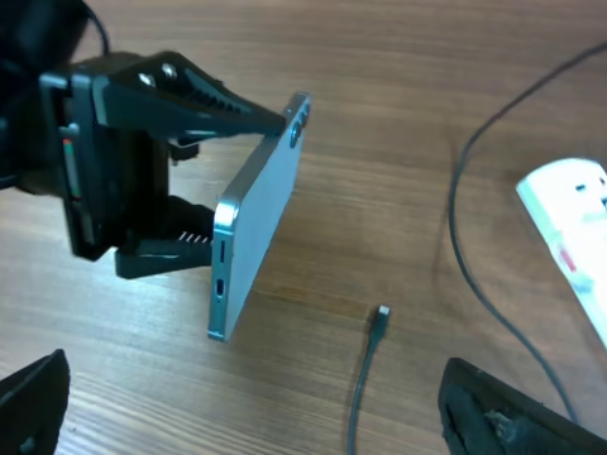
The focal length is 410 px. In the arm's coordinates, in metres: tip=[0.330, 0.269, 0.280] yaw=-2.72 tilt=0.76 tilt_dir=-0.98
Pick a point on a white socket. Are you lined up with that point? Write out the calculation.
White socket: pixel (600, 253)
Where the gripper would land if lowered straight down: (308, 367)
Gap right in the image ≈ 0.221 m
Gap up in the image ≈ 0.080 m
Image right, in the arm's axes = (cos(yaw), sin(yaw)) = (cos(-2.72), sin(-2.72)) = (-0.912, -0.409)
Image up, in the arm's axes = (-sin(yaw), cos(yaw)) = (0.409, -0.912)
Move = gap right · image right + gap up · image up = 0.221 · (-0.912, -0.409) + 0.080 · (0.409, -0.912) = (-0.169, -0.163) m
Target = tip + move = (0.330, 0.269) + (-0.169, -0.163) = (0.161, 0.106) m
Length of the move = √((-0.169)² + (-0.163)²) = 0.235 m
Lined up (within 0.02 m)? 0.235 ≥ 0.02, so no
